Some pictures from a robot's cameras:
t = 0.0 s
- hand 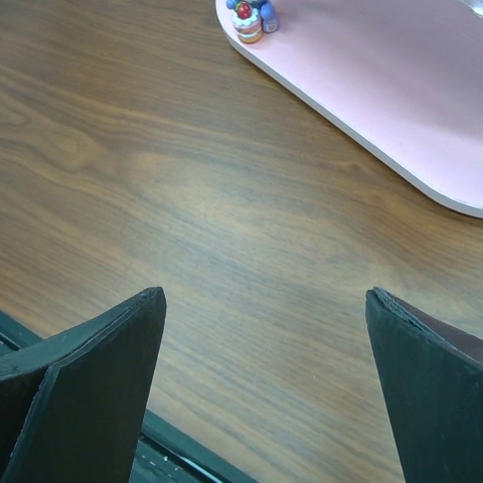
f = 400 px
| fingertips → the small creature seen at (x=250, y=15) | 29.4 centimeters |
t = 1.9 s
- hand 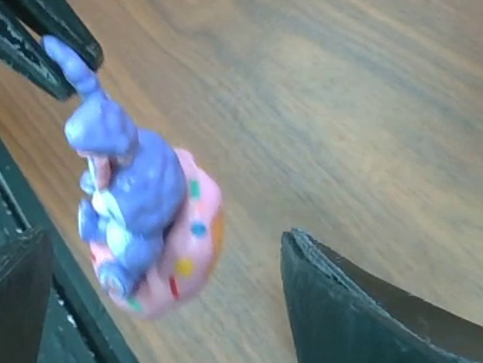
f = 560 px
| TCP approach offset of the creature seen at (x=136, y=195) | 1.5 centimeters |
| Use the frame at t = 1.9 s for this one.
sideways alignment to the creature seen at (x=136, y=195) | left 0.8 centimeters |
